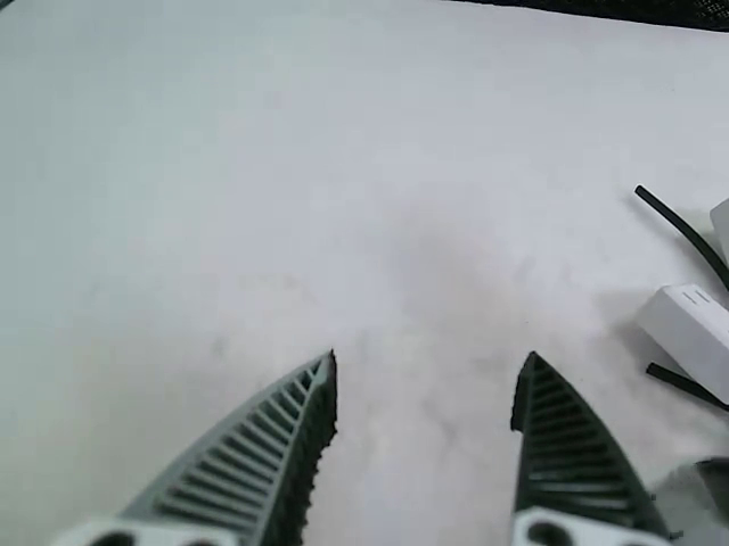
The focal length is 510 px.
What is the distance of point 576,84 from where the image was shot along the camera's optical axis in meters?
0.351

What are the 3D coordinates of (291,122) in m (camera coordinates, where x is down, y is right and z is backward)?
(-0.101, -0.050, -0.345)

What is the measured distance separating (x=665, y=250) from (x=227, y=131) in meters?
0.269

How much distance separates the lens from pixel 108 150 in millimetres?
336

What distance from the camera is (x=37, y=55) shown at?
421 millimetres

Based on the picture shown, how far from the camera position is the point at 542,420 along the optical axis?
10.6cm

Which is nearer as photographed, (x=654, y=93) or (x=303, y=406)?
(x=303, y=406)

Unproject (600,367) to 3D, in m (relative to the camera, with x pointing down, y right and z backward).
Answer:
(0.041, 0.101, -0.222)

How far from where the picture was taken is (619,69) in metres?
0.359

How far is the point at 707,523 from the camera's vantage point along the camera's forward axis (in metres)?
0.183

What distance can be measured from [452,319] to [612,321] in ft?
0.236

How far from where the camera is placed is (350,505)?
0.194 meters

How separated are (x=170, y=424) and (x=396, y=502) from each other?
10.0 centimetres

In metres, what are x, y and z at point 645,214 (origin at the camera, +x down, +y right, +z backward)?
(-0.031, 0.149, -0.275)

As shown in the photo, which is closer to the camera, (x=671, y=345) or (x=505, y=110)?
(x=671, y=345)

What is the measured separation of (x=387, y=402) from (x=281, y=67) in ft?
0.915

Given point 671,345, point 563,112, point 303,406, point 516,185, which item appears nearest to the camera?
point 303,406

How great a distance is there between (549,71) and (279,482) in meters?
0.358

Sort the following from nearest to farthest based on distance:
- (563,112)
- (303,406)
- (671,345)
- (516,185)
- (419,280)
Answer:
(303,406) < (671,345) < (419,280) < (516,185) < (563,112)

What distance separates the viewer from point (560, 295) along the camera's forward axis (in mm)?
246

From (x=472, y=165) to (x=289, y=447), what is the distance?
0.808 ft

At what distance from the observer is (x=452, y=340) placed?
9.24 inches
